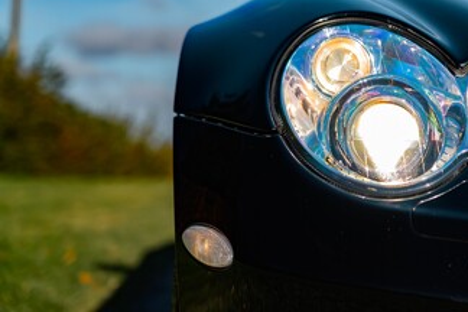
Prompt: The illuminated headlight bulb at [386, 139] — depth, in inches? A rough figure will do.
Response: 74 inches

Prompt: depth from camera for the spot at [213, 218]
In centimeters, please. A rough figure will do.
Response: 191 centimeters

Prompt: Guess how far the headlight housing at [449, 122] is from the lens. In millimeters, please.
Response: 1899 millimeters

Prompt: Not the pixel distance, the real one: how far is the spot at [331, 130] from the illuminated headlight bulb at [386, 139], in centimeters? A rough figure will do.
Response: 7 centimeters

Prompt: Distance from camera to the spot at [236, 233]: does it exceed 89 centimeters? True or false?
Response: True

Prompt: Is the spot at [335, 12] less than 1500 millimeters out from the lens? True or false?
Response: False

